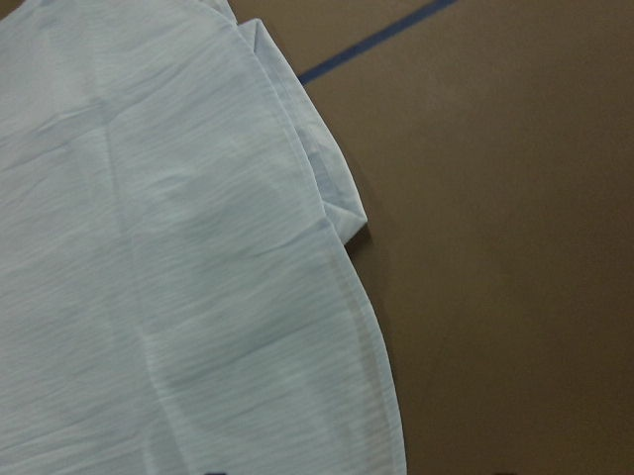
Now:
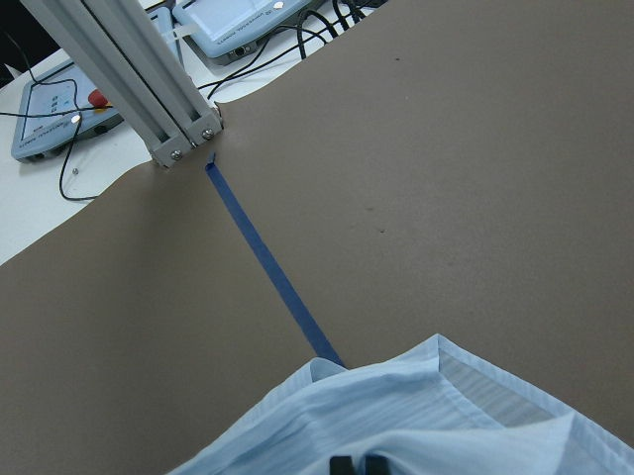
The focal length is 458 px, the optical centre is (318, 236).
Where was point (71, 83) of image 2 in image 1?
out of view
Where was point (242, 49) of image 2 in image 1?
out of view
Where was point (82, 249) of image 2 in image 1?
out of view
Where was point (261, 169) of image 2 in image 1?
out of view
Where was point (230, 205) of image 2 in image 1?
out of view
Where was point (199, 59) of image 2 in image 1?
out of view
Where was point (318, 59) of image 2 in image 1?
out of view
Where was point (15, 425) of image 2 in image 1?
out of view
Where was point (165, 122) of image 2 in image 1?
out of view
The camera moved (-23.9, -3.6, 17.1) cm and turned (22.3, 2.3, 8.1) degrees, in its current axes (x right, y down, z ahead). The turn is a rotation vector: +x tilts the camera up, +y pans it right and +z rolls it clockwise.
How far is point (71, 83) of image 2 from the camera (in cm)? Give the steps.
Same point in image 1: out of view, so can't triangulate
Depth by eye ≈ 75.5 cm
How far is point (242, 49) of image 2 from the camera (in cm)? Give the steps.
Same point in image 1: out of view, so can't triangulate
Depth by eye ≈ 67.2 cm
